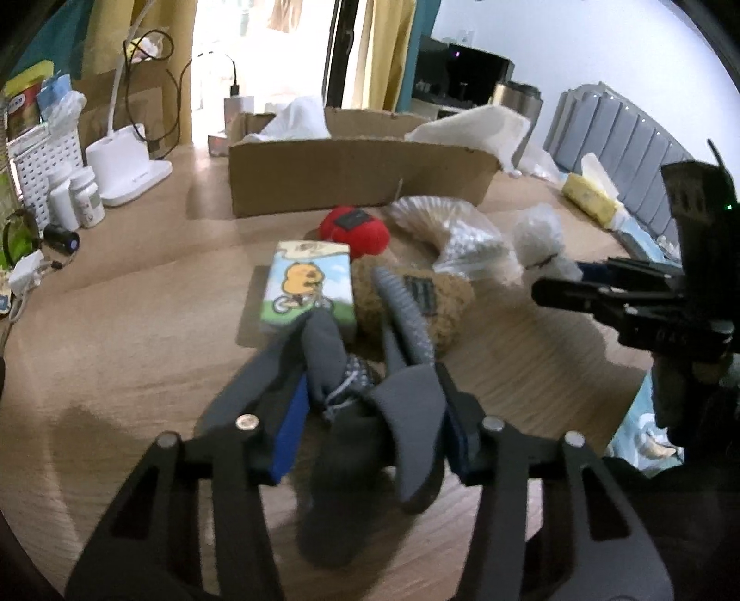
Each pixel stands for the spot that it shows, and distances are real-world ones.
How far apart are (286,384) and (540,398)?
5.69 inches

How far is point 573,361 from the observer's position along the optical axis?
0.163m

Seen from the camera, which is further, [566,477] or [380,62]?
[380,62]

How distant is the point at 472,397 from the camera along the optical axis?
9.0 cm

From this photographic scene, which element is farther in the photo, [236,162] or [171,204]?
[171,204]

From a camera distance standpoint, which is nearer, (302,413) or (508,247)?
(302,413)

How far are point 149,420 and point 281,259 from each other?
115 mm

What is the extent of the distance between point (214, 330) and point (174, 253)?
3.50 inches

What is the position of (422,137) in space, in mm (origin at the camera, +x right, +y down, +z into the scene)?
(54, -161, 245)

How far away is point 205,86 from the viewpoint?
1.477m

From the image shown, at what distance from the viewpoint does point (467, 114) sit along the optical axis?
0.208 meters

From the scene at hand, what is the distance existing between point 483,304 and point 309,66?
110.54 inches

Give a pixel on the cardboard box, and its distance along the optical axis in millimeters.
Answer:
(360, 176), 222 millimeters

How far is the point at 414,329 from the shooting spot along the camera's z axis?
111 mm

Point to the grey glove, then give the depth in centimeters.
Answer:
(342, 369), 11.5 centimeters

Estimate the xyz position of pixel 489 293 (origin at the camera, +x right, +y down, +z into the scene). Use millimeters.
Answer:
(90, -4, 197)

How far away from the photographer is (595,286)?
127 mm

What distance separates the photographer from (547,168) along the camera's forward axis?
42.5 centimetres

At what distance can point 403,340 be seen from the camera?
113 millimetres
